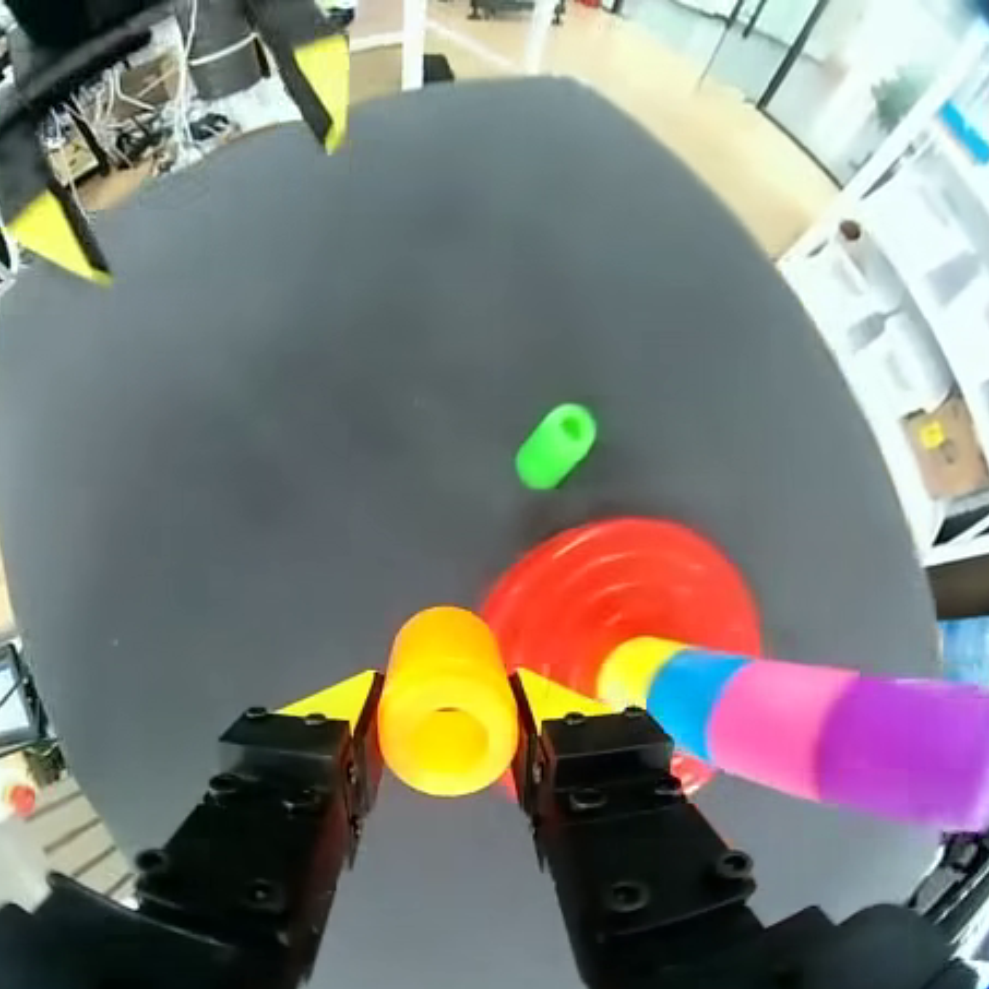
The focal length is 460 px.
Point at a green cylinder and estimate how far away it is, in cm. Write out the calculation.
Location: (559, 442)
Opposite edges: (535, 427), (574, 465)
Apparent span = sqrt((574 - 535)**2 + (465 - 427)**2) = 54 px
Actual span ~ 2.4 cm
Depth = focal length * actual span / apparent span = 460 * 2.4 / 54 = 20.4 cm
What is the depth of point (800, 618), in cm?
24.4
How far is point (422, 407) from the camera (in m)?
0.25
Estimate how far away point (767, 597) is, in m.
0.24
